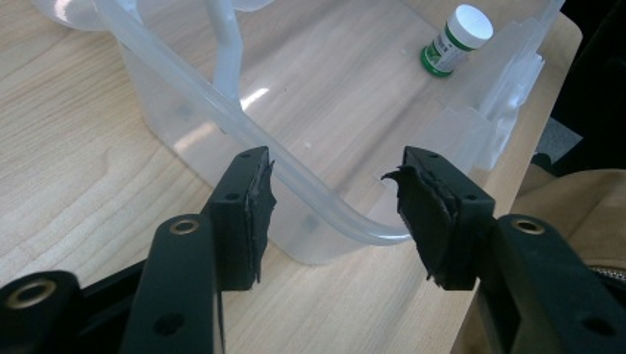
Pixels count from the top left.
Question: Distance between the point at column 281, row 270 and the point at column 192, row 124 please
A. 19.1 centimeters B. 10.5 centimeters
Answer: B

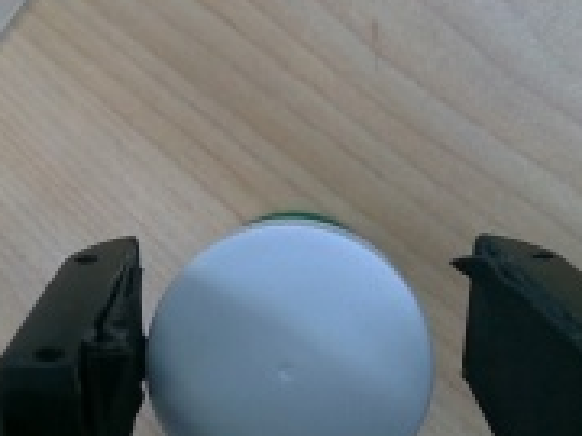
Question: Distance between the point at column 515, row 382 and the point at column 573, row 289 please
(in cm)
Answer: 1.3 centimeters

